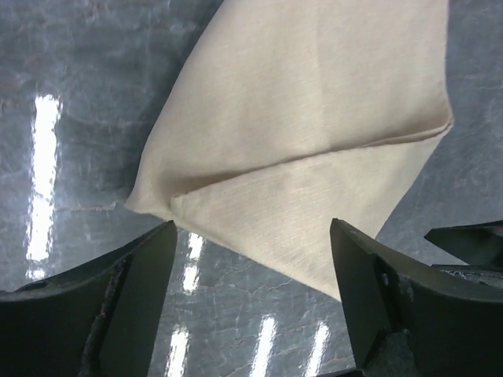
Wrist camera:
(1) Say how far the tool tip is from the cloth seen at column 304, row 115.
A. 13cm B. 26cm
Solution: A.
